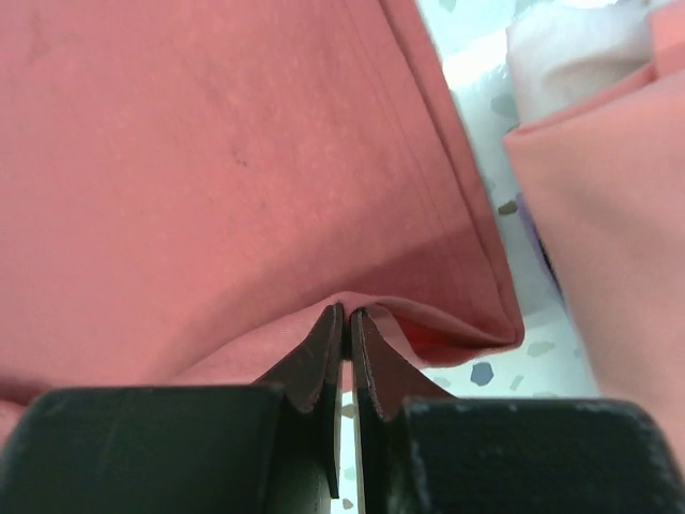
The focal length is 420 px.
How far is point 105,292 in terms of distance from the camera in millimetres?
311

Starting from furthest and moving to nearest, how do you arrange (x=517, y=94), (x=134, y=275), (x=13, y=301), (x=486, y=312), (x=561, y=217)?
(x=13, y=301) → (x=134, y=275) → (x=486, y=312) → (x=517, y=94) → (x=561, y=217)

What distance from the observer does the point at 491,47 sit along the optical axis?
176 mm

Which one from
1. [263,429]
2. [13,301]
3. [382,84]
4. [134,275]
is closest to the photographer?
[263,429]

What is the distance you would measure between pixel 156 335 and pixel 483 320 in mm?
232

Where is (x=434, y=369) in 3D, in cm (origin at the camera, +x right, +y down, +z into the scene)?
(4.8, 6.1, 24.1)

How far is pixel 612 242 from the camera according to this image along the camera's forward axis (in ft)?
0.352

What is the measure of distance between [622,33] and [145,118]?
235mm

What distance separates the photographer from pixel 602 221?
0.106 metres

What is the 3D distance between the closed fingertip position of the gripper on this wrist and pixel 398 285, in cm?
8.5

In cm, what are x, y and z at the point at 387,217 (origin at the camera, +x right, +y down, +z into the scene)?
(1.9, -2.4, 21.8)

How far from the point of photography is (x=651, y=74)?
10.6 cm

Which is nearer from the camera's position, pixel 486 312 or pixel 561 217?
pixel 561 217

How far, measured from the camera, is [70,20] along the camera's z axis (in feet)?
0.778

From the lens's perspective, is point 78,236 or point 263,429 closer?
point 263,429

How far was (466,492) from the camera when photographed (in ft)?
0.096

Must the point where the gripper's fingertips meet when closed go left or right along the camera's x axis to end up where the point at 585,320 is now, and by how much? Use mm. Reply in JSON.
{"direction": "right", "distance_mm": 71}

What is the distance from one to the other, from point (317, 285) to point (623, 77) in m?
0.174

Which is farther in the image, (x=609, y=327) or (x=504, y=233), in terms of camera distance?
(x=504, y=233)

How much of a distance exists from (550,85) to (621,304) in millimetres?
68

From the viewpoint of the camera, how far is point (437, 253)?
21.6 centimetres

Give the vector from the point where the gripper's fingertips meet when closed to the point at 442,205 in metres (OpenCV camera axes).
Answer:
(0.046, -0.047, 0.056)

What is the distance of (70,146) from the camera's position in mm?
271

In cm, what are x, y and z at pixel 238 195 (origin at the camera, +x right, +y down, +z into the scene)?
(-6.5, -3.9, 24.3)

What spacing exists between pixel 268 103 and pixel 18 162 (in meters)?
0.205

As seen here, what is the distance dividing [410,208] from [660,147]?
0.124 meters

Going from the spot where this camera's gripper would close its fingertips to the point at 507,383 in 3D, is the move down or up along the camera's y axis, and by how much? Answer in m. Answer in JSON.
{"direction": "down", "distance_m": 0.048}
